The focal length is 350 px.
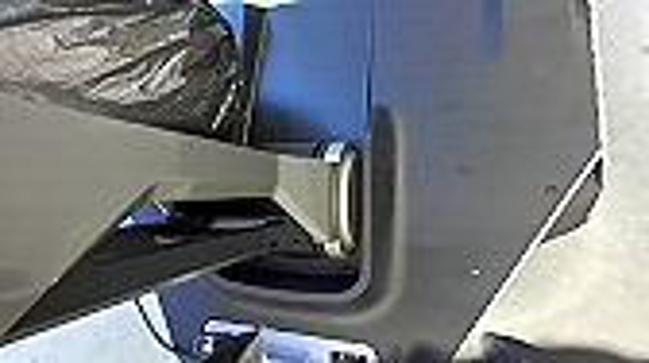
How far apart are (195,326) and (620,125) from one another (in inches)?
28.12

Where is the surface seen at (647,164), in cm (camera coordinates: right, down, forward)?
(49.0, -2.6, 52.8)

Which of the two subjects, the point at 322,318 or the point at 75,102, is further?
the point at 322,318

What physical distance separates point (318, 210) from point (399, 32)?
0.242 meters

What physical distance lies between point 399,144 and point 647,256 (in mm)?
460

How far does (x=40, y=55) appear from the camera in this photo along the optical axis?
0.239m

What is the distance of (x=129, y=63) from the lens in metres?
0.266

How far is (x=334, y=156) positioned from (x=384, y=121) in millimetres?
84

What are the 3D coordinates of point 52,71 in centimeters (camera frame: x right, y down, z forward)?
(-19.1, -7.8, 24.5)

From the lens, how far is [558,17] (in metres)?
0.345

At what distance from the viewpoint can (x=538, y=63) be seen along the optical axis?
1.148ft

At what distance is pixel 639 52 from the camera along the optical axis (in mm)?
528

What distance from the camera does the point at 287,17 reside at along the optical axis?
51.5 cm

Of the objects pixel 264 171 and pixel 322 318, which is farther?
pixel 322 318

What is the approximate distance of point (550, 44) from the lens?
1.138 feet

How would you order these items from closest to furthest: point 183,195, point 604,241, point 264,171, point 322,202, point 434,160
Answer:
1. point 183,195
2. point 264,171
3. point 322,202
4. point 434,160
5. point 604,241

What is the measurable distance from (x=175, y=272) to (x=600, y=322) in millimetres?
651

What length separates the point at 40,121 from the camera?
12.8 centimetres

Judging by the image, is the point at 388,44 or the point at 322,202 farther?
the point at 388,44

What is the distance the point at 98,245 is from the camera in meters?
0.161

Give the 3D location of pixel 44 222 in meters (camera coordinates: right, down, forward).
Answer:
(-0.102, 0.015, 0.127)

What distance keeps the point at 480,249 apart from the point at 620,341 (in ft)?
1.335

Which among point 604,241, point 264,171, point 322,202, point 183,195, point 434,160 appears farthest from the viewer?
point 604,241
